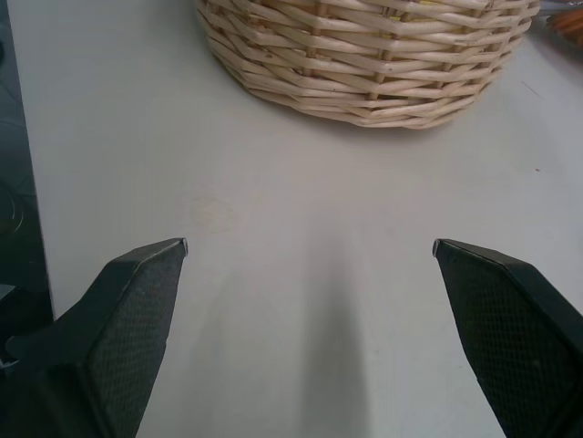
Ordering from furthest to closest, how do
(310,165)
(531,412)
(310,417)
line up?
(310,165)
(310,417)
(531,412)

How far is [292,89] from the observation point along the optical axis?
182mm

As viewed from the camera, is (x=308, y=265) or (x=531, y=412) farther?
(x=308, y=265)

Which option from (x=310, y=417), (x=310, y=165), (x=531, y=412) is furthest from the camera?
(x=310, y=165)

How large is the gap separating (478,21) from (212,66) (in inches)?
5.54

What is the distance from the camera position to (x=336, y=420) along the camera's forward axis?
0.12 m

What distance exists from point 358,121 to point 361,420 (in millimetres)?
139

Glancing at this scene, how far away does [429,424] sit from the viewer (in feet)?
0.40

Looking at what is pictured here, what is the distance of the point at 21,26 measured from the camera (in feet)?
0.68

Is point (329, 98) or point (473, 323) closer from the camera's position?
point (473, 323)

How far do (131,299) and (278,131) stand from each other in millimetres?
140

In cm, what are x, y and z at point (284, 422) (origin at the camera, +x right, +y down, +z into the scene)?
(-0.1, 6.5, 11.4)

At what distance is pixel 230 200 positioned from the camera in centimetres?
16.2

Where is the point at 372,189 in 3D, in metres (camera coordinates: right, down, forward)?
(0.043, -0.014, 0.182)

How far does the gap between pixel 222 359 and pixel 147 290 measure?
5.7 centimetres

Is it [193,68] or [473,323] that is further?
[193,68]

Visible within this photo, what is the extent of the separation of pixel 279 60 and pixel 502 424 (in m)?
0.16

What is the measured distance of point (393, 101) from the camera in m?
0.18

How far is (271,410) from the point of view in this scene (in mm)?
115

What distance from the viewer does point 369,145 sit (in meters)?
0.20

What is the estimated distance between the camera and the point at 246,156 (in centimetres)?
17.7

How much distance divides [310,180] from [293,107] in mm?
44

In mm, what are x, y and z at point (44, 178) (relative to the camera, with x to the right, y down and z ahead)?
(-101, -16, 149)
